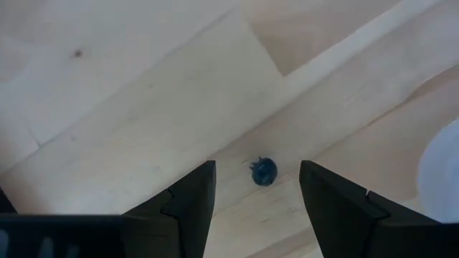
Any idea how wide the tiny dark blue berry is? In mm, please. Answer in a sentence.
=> A gripper closing on the tiny dark blue berry needs an opening of about 14 millimetres.
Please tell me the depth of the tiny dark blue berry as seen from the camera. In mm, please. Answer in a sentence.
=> Along the camera's viewing axis, the tiny dark blue berry is 129 millimetres out.
